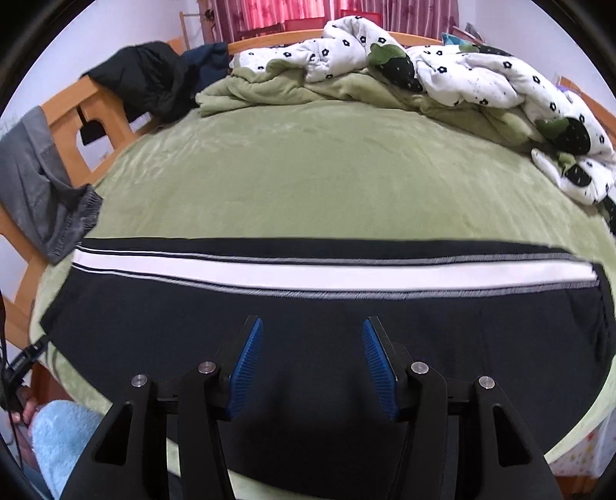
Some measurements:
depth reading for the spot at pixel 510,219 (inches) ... 11.6
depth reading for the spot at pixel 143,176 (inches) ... 18.9
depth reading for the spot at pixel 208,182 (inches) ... 15.8
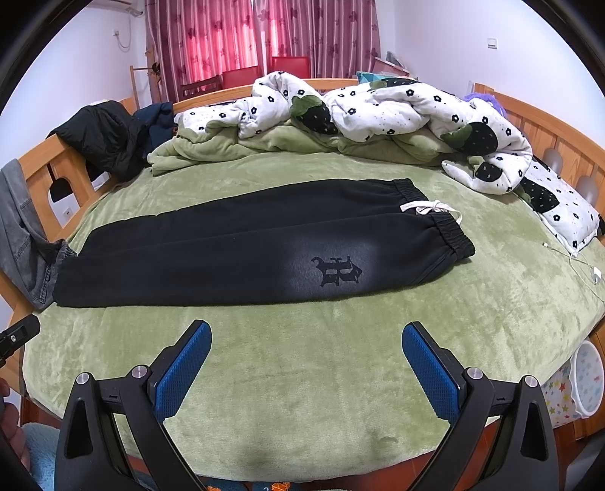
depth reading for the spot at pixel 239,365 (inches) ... 10.4
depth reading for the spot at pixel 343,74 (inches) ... 72.7
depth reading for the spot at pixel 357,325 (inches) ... 11.9
